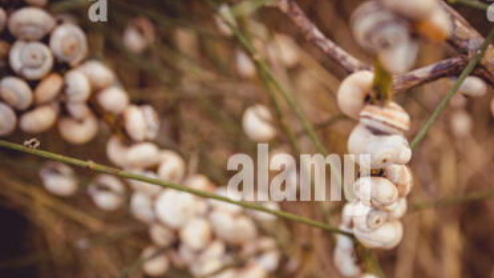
Need the small snail shell at (377, 148)'s length. Use cm.
=> 1.5 cm.
Checking: how far is the snail at (355, 92) from the small snail shell at (377, 148), in cm?
=> 1.5 cm.
